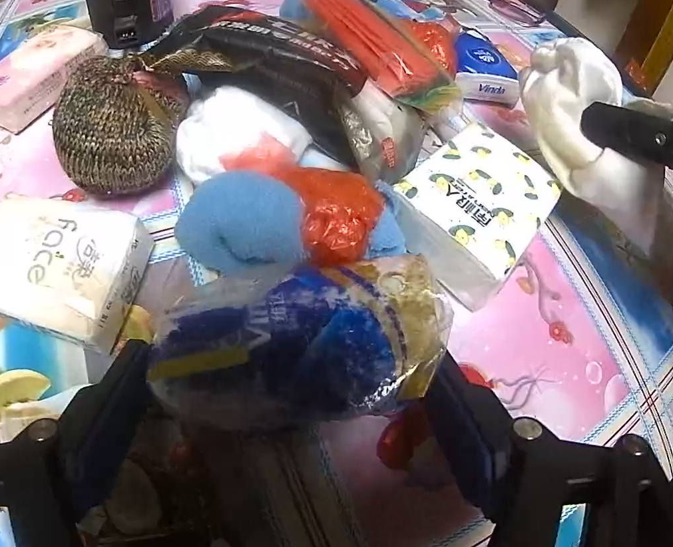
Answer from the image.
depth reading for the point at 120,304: 12 cm
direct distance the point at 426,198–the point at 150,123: 11 cm
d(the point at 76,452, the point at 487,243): 14 cm
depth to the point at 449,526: 11 cm
